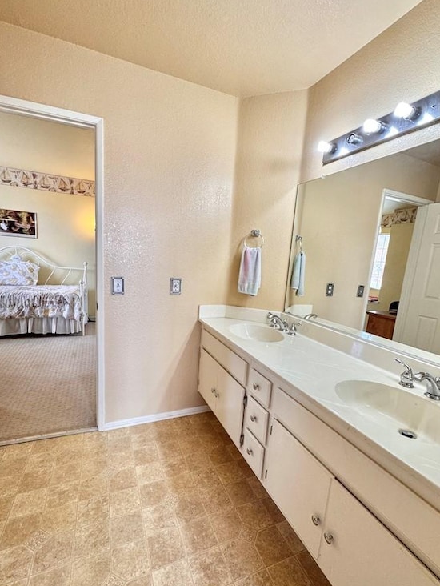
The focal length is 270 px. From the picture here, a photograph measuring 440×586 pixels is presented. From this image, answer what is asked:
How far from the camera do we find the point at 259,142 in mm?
2010

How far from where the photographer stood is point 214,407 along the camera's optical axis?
75.8 inches

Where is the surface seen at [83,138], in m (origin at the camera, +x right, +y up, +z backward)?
(-1.87, 2.11, -3.79)

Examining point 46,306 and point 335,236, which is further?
point 46,306

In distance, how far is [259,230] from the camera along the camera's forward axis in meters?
2.08

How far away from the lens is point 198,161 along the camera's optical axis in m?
1.99

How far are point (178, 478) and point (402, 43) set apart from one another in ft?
8.32

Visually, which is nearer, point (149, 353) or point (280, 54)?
point (280, 54)

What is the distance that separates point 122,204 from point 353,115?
148 centimetres

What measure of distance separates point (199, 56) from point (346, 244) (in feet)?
4.63

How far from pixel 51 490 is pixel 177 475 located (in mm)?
687

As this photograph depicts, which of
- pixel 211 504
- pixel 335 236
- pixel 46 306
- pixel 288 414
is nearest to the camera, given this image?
pixel 288 414

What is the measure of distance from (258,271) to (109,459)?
5.30 feet

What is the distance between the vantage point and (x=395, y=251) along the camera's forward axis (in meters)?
1.38

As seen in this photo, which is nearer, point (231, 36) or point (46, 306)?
point (231, 36)

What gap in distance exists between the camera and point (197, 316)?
2155mm

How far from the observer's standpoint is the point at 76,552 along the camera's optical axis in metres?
1.15

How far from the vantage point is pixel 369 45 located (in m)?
1.48

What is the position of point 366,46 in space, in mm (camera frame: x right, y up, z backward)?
(770, 1298, -1492)

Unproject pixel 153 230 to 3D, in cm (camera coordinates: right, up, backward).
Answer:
(-47, 43, -192)

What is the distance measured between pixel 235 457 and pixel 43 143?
4846 mm

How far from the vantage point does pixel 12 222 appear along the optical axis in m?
4.56

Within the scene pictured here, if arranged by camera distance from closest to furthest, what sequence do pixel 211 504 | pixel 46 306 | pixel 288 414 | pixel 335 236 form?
pixel 288 414
pixel 211 504
pixel 335 236
pixel 46 306
